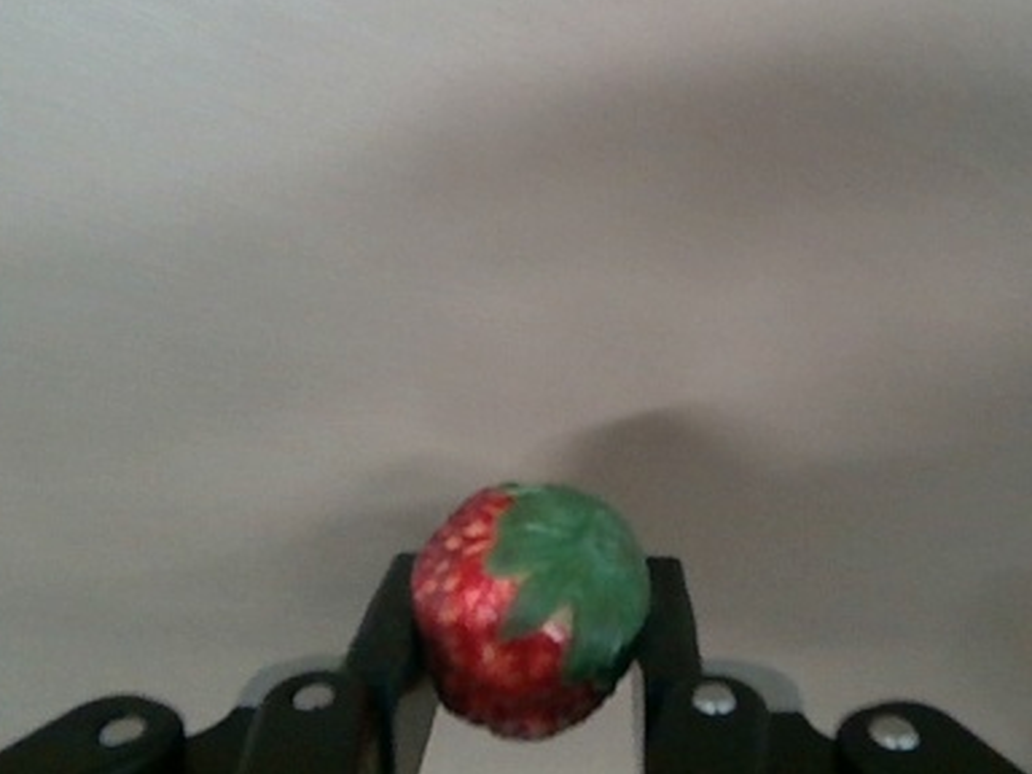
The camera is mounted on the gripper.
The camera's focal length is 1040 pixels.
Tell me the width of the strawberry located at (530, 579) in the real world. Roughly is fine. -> Something like 3 centimeters.
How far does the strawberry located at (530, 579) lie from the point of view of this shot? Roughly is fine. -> Approximately 13 centimeters.
